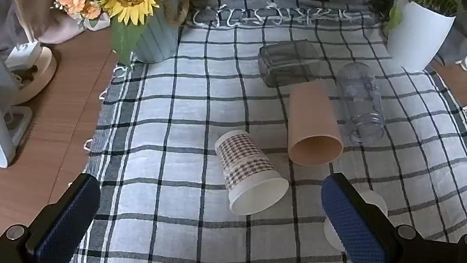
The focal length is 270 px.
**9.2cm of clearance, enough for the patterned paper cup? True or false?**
true

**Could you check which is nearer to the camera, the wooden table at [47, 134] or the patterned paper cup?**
the patterned paper cup

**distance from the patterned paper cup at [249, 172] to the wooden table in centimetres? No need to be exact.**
38cm

